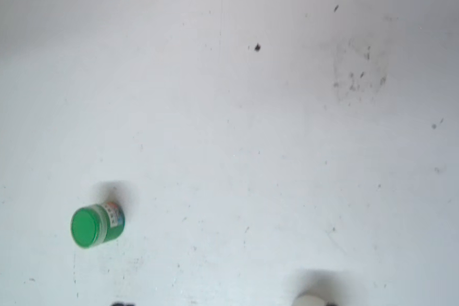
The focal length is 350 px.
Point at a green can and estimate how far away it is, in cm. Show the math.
Pixel: (97, 222)
Edge pixels: (92, 205), (102, 242)
Apparent size = sqrt((102 - 92)^2 + (242 - 205)^2) = 38 px
Physical size: about 3.1 cm
Depth = focal length * physical size / apparent size = 350 * 3.1 / 38 = 28.6 cm
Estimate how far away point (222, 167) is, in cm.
28.0
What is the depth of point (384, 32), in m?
0.23
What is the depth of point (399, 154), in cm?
22.3
